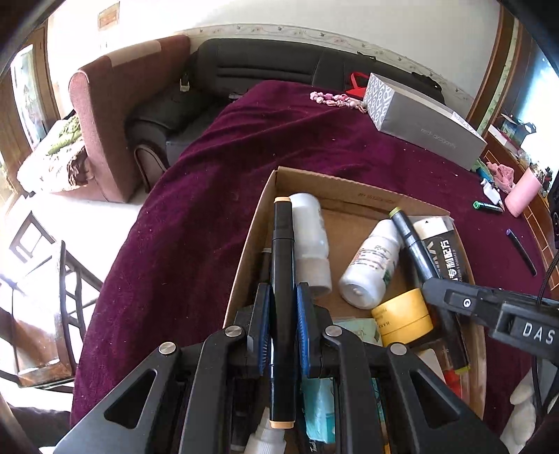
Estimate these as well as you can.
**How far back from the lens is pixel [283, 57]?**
0.959 meters

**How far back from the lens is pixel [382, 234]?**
0.154 meters

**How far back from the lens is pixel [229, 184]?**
0.206 meters

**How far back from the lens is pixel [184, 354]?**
0.068 meters

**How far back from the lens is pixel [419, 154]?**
0.332 meters

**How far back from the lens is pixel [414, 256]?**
0.136 meters

